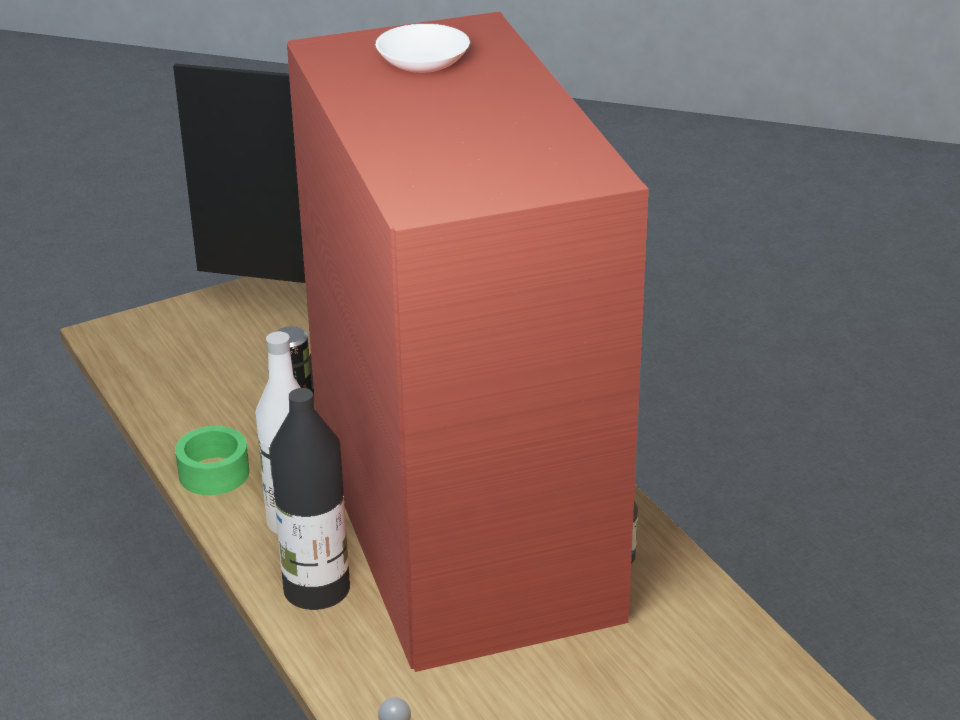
**Question:** Can you tell how far the bottle seen at (309, 507) is from the camera? Roughly is fine. Say it as you would aloud.
**Answer:** Two hundred twenty-one centimetres

**Question:** What width must the gripper clear to close on the roll of tape seen at (213, 472)? Roughly is fine. Say it as you would aloud.
**Answer:** Ten centimetres

**Question:** Could you tell me the width of the bottle seen at (309, 507)? Roughly is fine. Say it as you would aloud.
**Answer:** Eight centimetres

**Question:** How far back from the lens is the roll of tape seen at (213, 472)? Roughly is fine. Say it as you would aloud.
**Answer:** Two hundred forty-nine centimetres

